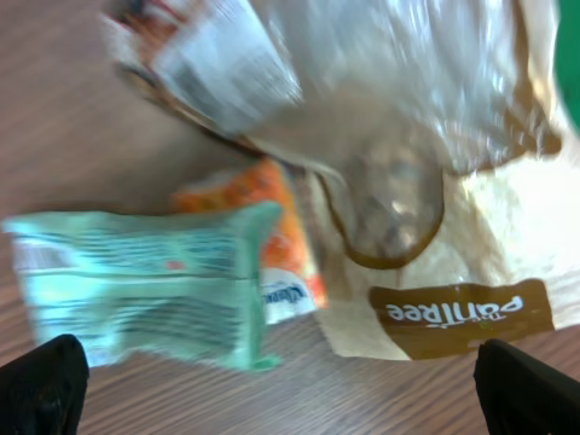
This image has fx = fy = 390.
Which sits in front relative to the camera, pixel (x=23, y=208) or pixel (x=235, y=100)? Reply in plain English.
Pixel (x=235, y=100) is nearer.
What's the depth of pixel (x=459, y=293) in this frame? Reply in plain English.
The depth is 6.0 inches.
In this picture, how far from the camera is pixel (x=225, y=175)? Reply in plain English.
Roughly 7.8 inches.
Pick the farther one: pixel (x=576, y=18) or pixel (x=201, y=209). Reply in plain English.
Farther: pixel (x=576, y=18)
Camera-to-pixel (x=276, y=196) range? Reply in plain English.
About 7.2 inches from the camera.
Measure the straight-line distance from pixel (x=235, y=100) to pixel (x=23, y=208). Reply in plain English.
Around 4.8 inches, point to point.
